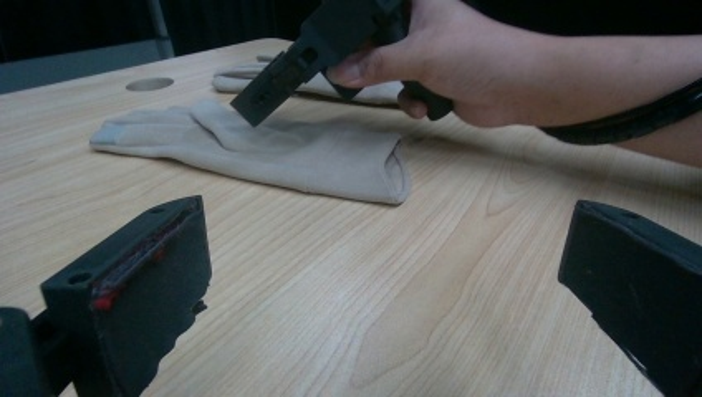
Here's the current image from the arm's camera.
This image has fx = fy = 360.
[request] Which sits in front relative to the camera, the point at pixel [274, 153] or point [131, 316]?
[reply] point [131, 316]
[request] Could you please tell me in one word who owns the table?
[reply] Unknown
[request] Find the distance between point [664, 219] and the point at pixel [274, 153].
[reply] approximately 9.9 inches
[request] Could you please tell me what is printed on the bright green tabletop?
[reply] The tabletop is light wood, not green.
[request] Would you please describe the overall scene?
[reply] Folded beige or grey fabric items lie on a light wood-grained table with a round hole near its far edge. A person's hand reaches in from the right, holding a black gripper-like device over the fabric. Two dark gripper jaws frame the lower left and right of the view, and the background is dark.
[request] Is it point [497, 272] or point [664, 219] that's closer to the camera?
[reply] point [497, 272]
